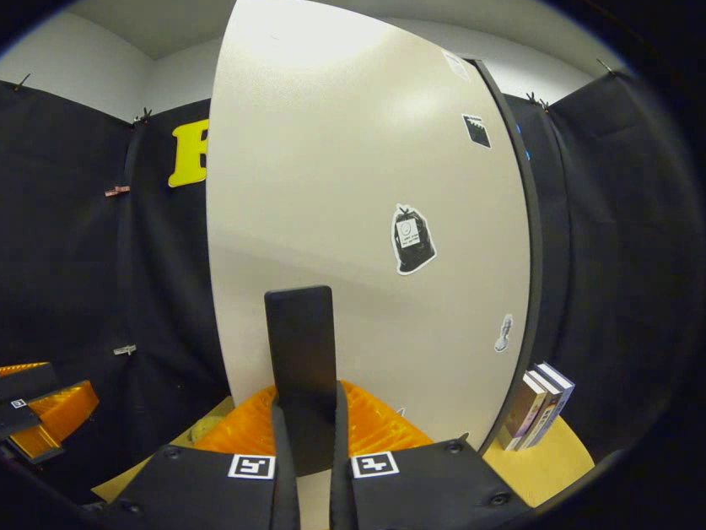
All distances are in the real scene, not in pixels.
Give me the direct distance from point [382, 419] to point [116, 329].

Approx. 42.6 in.

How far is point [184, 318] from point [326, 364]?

Approx. 34.2 in.

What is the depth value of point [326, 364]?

Approx. 4.5 in.

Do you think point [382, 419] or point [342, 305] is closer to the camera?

Point [382, 419].

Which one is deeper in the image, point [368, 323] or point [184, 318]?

Point [184, 318].

